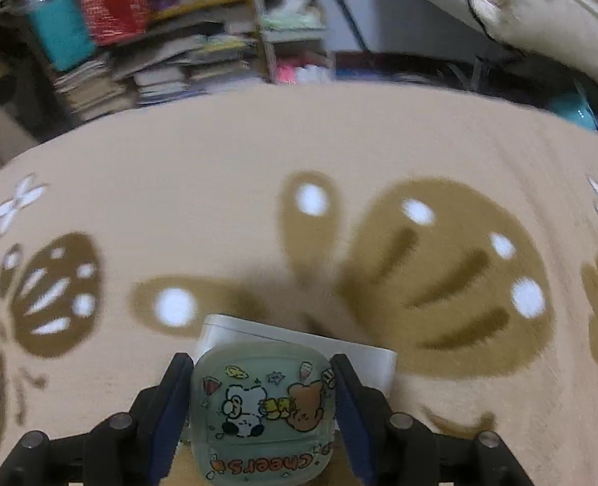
dist the surface at (247,101) to the surface at (310,340)? Measure in inches. Roughly is fine.
10 inches.

Camera distance of the surface at (282,256)? Measure in inches. Roughly is fine.
8 inches.

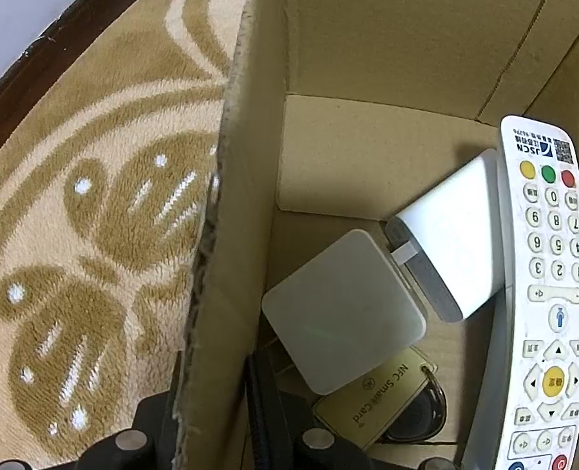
dist the surface at (216,363) to the surface at (288,413)? Measure in inches. Roughly is fine.
1 inch.

Camera distance of the surface at (288,413)? Measure in inches. Roughly is fine.
3 inches.

